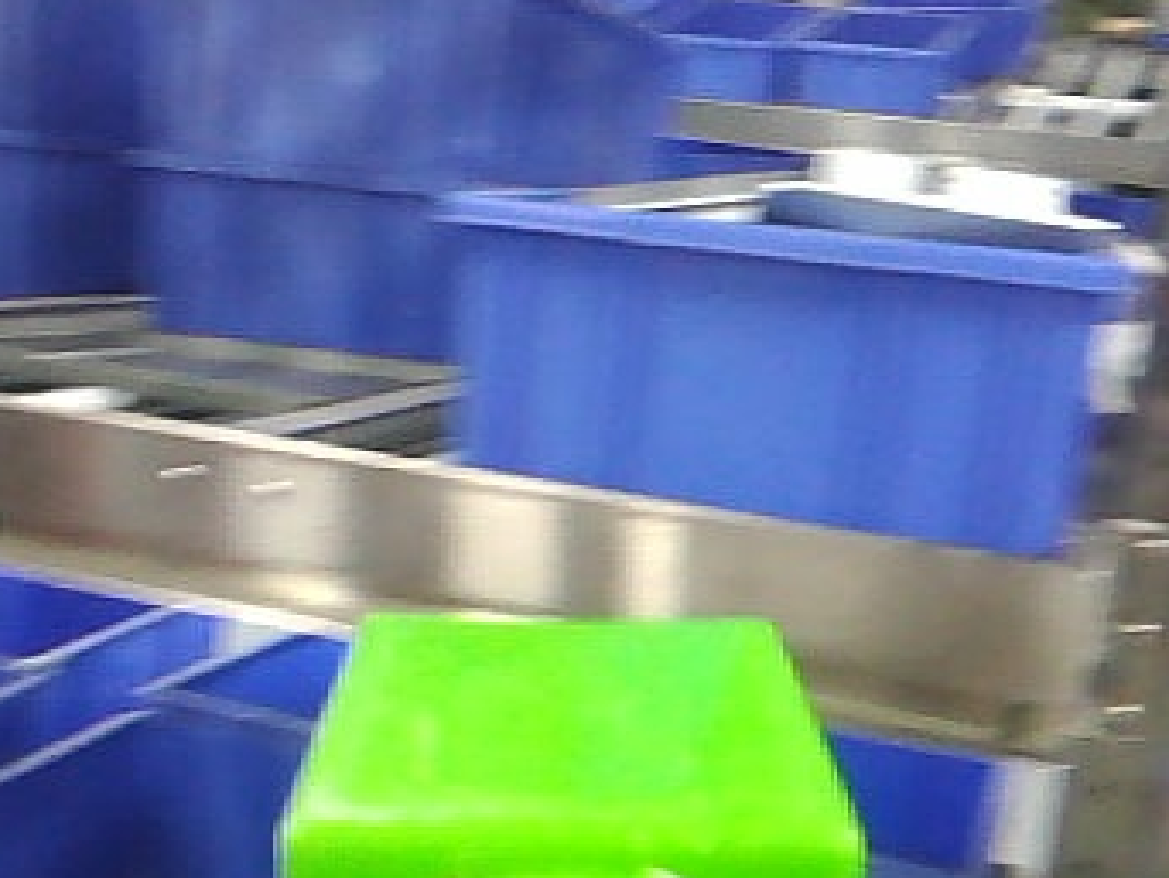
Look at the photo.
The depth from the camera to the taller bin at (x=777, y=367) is 88.8 cm.
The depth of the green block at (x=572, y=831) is 9.1 cm.
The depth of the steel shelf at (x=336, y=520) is 95.3 cm.
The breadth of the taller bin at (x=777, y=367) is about 15.4 cm.
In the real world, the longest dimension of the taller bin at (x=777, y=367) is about 33.1 cm.
